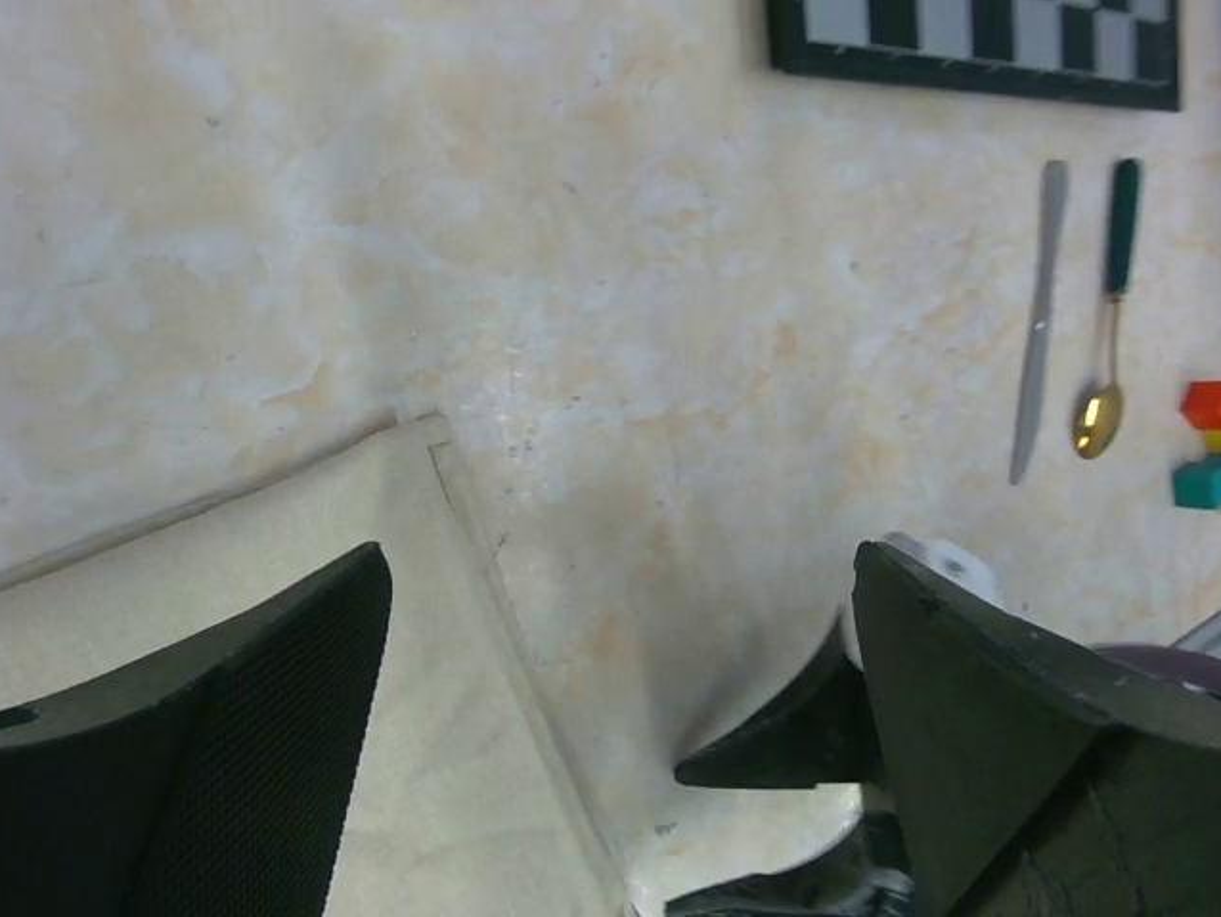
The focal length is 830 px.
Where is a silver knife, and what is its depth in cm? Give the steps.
Pixel: (1057, 175)
Opposite edges: (1022, 476), (1057, 161)
Apparent span = √((1057 - 1022)² + (476 - 161)²) = 317 px
True span ≈ 18.6 cm
Depth = focal length × true span / apparent span = 830 × 18.6 / 317 = 48.7 cm
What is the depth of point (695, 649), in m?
0.375
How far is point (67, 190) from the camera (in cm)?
25.1
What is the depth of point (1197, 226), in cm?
56.1
